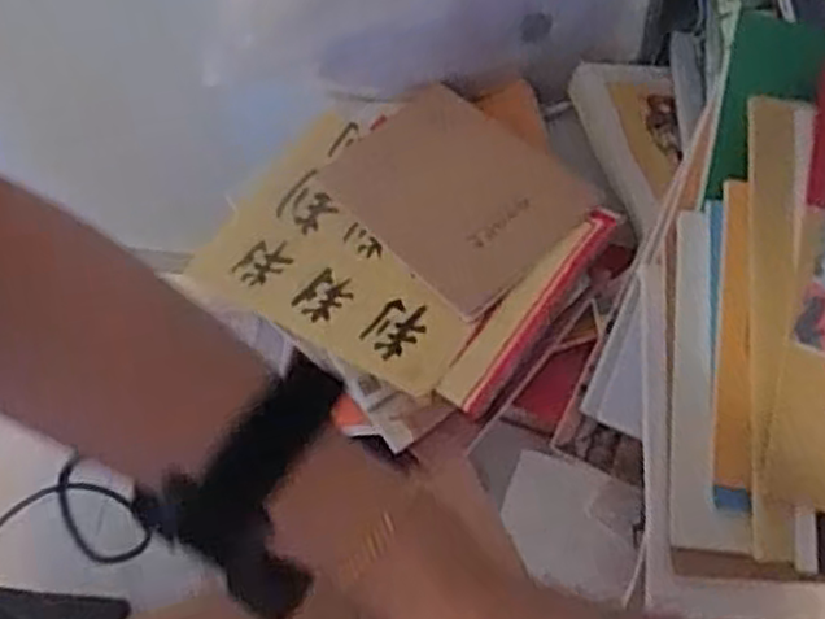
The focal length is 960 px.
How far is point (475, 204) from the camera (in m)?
0.759
